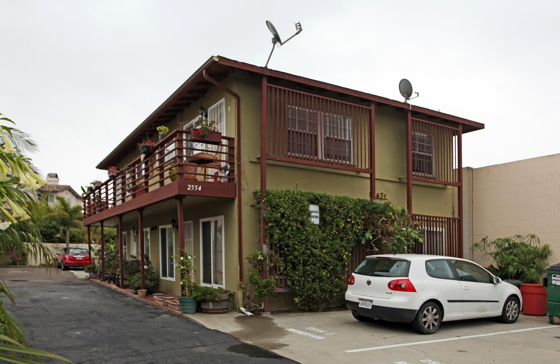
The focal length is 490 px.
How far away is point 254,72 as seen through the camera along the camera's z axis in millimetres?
11414

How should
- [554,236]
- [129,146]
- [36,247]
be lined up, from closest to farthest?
1. [36,247]
2. [554,236]
3. [129,146]

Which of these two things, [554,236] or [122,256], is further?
[122,256]

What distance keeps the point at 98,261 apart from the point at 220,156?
12652mm

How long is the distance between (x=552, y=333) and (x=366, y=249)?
15.9 feet

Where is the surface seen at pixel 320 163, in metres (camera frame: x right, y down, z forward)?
(1.01, -0.46, 12.20)

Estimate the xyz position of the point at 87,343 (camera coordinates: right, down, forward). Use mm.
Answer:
(-3204, 2691, 8102)

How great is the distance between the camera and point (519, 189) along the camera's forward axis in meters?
14.2

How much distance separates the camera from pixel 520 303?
10523 mm

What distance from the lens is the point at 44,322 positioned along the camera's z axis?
9.95m

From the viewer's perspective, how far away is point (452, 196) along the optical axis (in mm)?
16016

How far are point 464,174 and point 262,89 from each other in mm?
8096

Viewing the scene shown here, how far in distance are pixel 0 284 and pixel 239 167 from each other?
8.68 m

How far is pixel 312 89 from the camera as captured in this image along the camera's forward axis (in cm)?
1284

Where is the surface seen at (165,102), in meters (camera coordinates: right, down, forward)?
(-3.33, -2.30, 14.13)

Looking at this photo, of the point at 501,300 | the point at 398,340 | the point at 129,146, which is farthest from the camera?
the point at 129,146

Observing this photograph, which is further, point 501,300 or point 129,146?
point 129,146

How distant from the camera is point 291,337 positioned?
8672 millimetres

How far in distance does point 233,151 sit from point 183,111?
4.41 metres

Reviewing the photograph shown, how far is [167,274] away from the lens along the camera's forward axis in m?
16.0

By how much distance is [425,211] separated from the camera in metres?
15.1

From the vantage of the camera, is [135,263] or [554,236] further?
[135,263]

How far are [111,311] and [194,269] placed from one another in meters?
2.30
